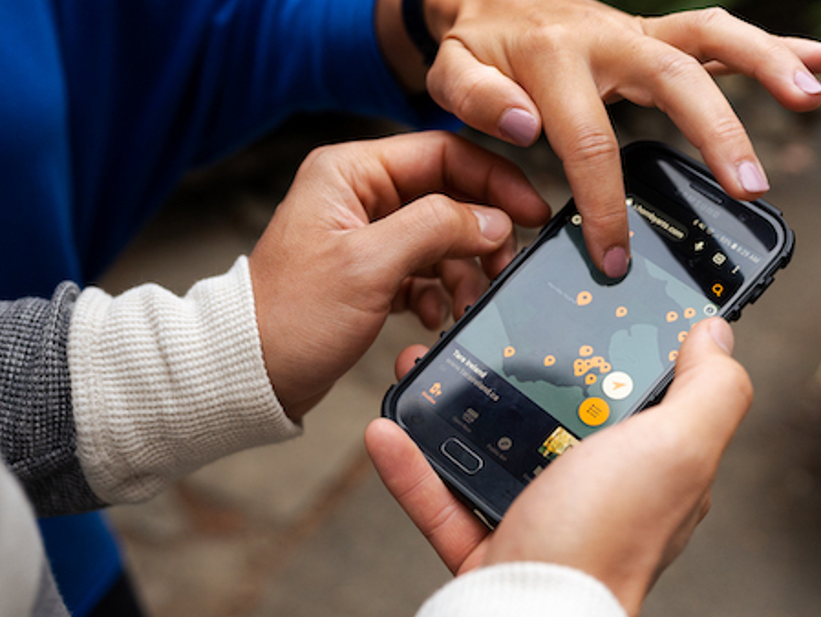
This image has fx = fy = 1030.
how long the smartphone at (584, 328) is? Tell me briefly.
Physically, the smartphone at (584, 328) is about 14.9 cm in length.
how long the phone case at (730, 313) is? Answer in a sentence.
Physically, the phone case at (730, 313) is about 14.0 cm in length.
Verify: width of the smartphone at (584, 328) > 4 cm?
Yes
How broad is the phone case at (730, 313)? Tell me briefly.
Edge to edge, the phone case at (730, 313) spans 6.8 cm.
the depth at the phone case at (730, 313)? Answer in a sentence.
The photo places the phone case at (730, 313) at a depth of 34.6 cm.
Find the distance between the smartphone at (584, 328) and the phone case at (730, 313). Answer in a sentence.
The real-world distance between the smartphone at (584, 328) and the phone case at (730, 313) is approximately 5.0 cm.
Depth estimate for the smartphone at (584, 328), please. Answer in a sentence.
The camera sees the smartphone at (584, 328) at a depth of 36.5 cm.
